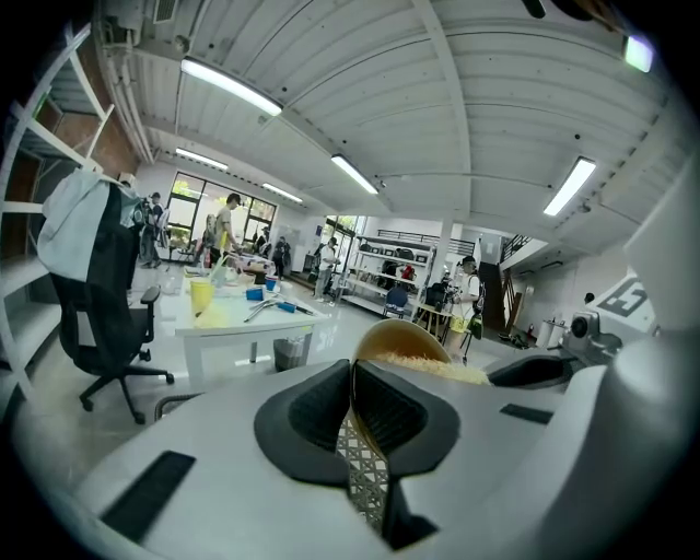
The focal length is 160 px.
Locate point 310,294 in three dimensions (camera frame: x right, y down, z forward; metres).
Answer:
(-1.022, 0.418, 4.112)

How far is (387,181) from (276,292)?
3125 mm

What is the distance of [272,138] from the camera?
2152 millimetres

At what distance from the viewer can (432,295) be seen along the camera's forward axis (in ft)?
10.387

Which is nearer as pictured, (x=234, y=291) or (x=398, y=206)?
(x=234, y=291)

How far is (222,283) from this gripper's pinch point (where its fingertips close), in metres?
0.905

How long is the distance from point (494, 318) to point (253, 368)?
21.018 ft

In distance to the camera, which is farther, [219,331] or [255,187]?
[255,187]

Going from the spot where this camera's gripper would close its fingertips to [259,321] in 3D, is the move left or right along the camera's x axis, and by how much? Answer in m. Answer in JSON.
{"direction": "left", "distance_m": 0.337}

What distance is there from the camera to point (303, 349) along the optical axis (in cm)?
75.3

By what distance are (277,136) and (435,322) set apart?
3952 mm

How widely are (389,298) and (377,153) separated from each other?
2.548 m

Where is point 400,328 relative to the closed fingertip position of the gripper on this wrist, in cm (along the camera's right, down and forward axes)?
(3.9, -0.7, 3.5)

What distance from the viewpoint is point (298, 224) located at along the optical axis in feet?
17.040

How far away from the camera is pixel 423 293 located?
3338 mm

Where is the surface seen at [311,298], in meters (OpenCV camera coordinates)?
(-0.933, 0.470, 3.855)

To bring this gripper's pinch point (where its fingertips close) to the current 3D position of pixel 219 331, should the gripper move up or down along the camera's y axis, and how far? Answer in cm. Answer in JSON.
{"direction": "down", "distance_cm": 11.1}

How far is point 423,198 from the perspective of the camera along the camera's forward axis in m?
3.230

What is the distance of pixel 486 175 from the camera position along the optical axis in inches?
67.08

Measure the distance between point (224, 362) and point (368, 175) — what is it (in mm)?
3660

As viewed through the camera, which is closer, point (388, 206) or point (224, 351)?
point (224, 351)

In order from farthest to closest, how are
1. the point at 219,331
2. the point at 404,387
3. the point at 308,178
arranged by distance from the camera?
the point at 308,178 → the point at 219,331 → the point at 404,387

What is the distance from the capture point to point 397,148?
6.551ft

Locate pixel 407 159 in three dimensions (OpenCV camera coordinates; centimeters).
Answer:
(89.5, -187.4, 218.0)

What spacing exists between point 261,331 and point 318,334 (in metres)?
1.815

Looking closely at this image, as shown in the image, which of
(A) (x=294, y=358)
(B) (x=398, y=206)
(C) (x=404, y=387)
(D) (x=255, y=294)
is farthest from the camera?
(B) (x=398, y=206)

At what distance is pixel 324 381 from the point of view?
7.9 cm
